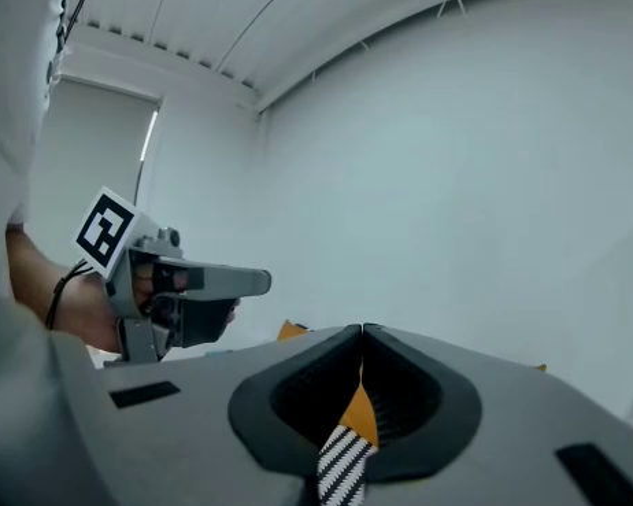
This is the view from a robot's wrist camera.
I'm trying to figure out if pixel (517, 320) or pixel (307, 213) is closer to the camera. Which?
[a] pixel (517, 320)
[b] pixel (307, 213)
[a] pixel (517, 320)
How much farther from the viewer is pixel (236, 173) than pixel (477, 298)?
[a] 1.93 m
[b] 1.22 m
[b] 1.22 m
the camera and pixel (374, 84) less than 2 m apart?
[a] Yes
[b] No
[a] Yes
